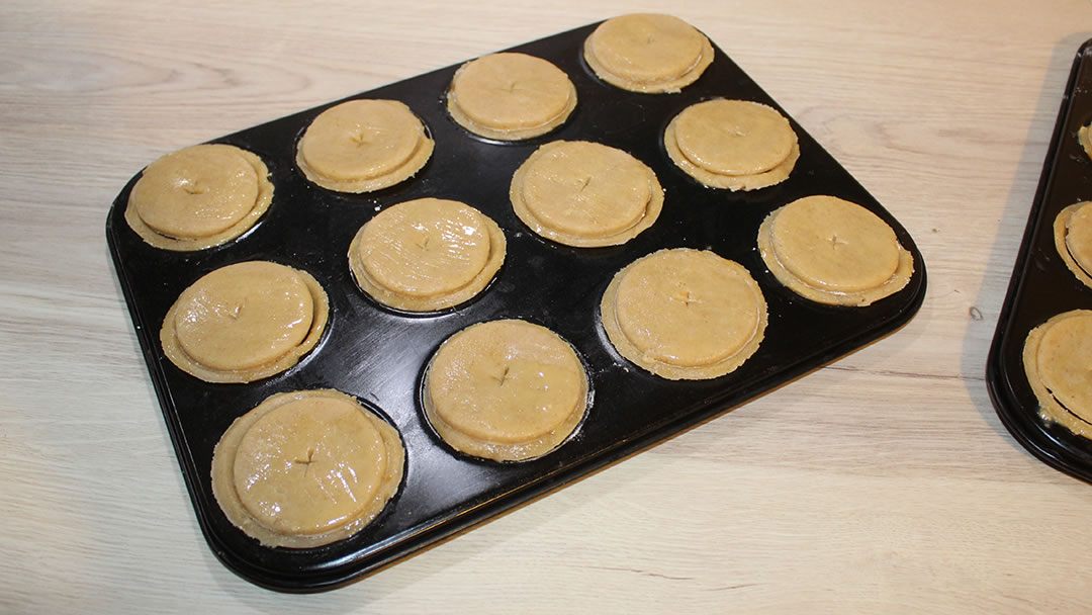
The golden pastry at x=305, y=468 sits 40 centimetres from the camera.
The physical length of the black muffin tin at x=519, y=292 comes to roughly 33 centimetres.
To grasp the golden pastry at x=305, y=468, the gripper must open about 8 centimetres.
